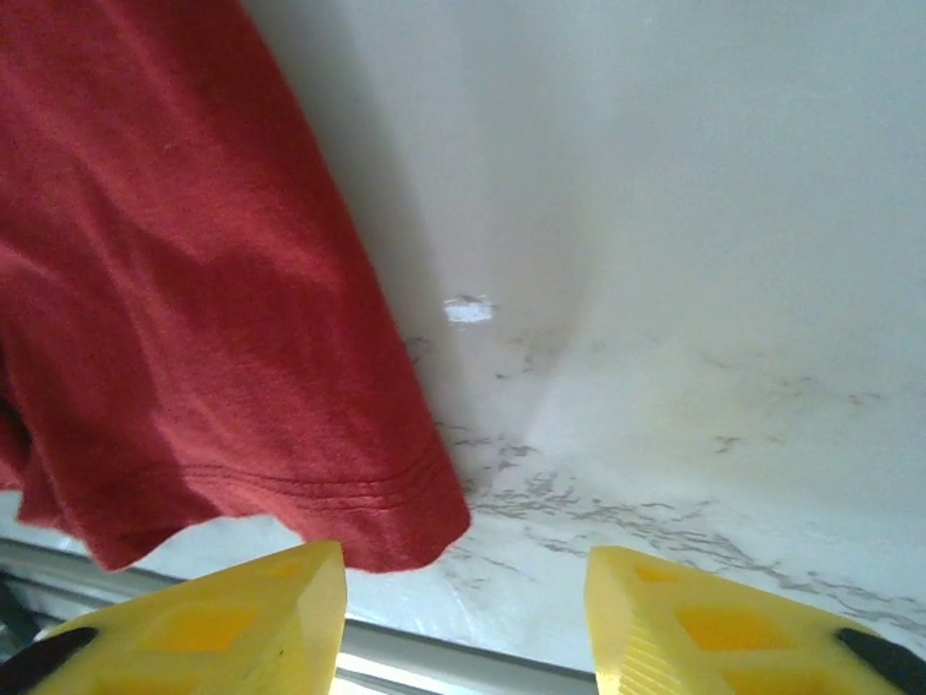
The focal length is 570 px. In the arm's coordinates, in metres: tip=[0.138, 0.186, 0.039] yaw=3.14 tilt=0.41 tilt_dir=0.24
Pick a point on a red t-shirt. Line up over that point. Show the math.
Red t-shirt: pixel (190, 332)
Going straight down, the gripper lands at: (526, 456)
Offset right in the picture ≈ -0.067 m
Offset up in the picture ≈ 0.024 m
Picture right, in the arm's axes = (cos(yaw), sin(yaw)) = (cos(3.14), sin(3.14)) = (-1.000, 0.002)
Picture up, in the arm's axes = (-sin(yaw), cos(yaw)) = (-0.002, -1.000)
Move = offset right × picture right + offset up × picture up = -0.067 × (-1.000, 0.002) + 0.024 × (-0.002, -1.000) = (0.067, -0.024) m
New position = tip + move = (0.138, 0.186) + (0.067, -0.024) = (0.205, 0.162) m
Distance to move = √(0.067² + (-0.024)²) = 0.071 m
Lined up already (within 0.02 m)? 0.071 ≥ 0.02, so no
